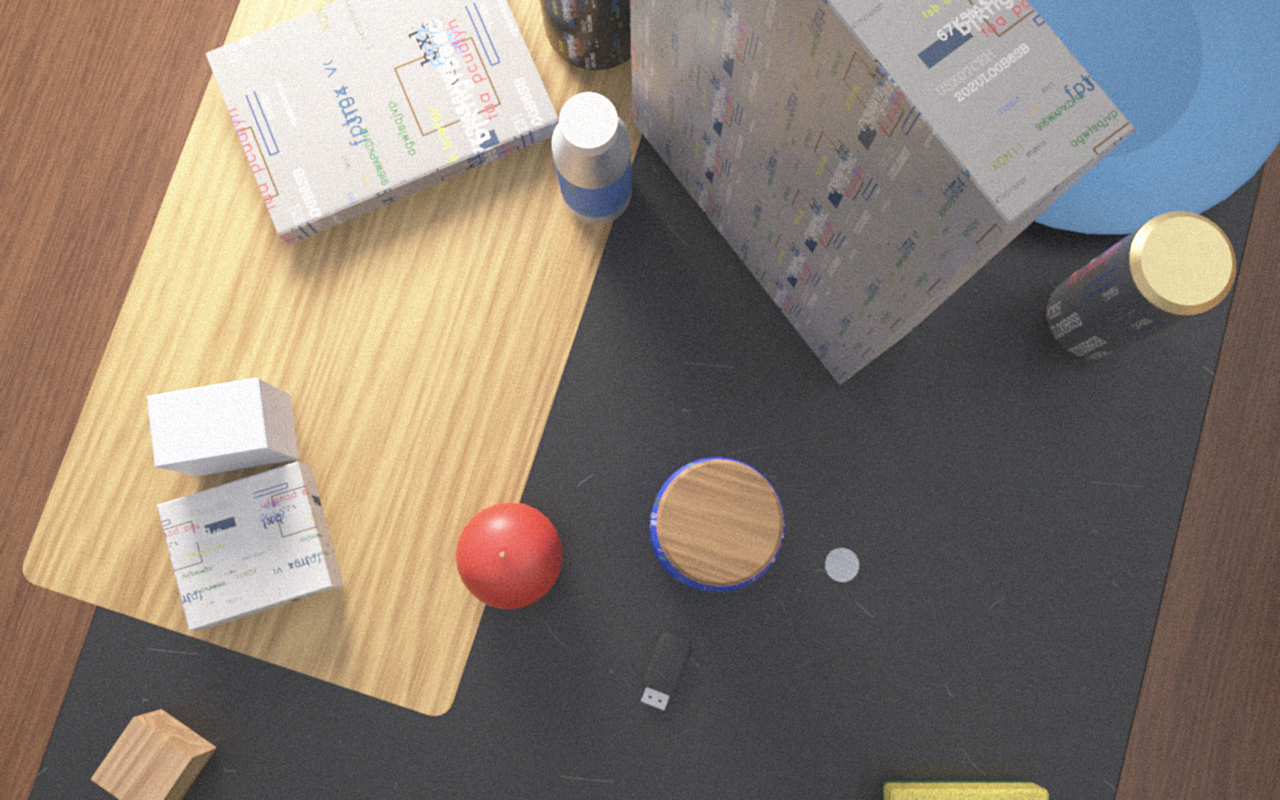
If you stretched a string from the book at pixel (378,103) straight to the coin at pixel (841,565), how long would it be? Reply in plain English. The book at pixel (378,103) and the coin at pixel (841,565) sit about 0.389 m from each other.
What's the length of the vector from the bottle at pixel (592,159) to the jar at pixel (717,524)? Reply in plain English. The jar at pixel (717,524) lies at a distance from the bottle at pixel (592,159) of about 0.203 m.
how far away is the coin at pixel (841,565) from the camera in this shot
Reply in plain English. The distance between the camera and the coin at pixel (841,565) comes out to 0.719 m.
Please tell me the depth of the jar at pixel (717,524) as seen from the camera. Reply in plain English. The distance between the lens and the jar at pixel (717,524) is 0.619 m.
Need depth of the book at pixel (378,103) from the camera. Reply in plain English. The book at pixel (378,103) appears at a camera distance of 0.738 m.
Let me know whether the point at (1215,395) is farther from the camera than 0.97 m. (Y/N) Y
